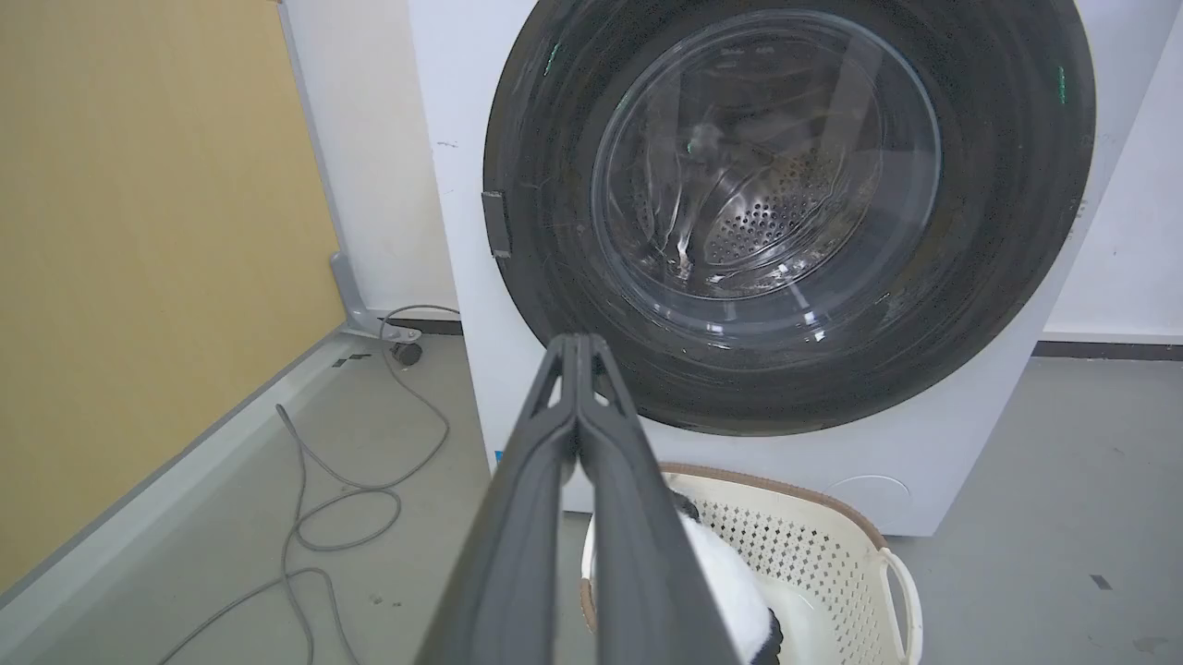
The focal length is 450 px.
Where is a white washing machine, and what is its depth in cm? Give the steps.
Pixel: (774, 186)
Edge pixels: (453, 267), (1067, 267)
Apparent size = 1067 - 453 = 614 px
Real size ≈ 59.1 cm
Depth = focal length × real size / apparent size = 450 × 59.1 / 614 = 43.3 cm
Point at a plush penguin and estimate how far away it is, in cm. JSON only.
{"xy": [750, 620], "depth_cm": 43.3}
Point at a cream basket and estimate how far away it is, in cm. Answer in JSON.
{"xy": [811, 546], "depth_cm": 53.4}
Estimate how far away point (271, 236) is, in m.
0.879
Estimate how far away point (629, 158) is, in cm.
43.4
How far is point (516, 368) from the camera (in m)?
0.537
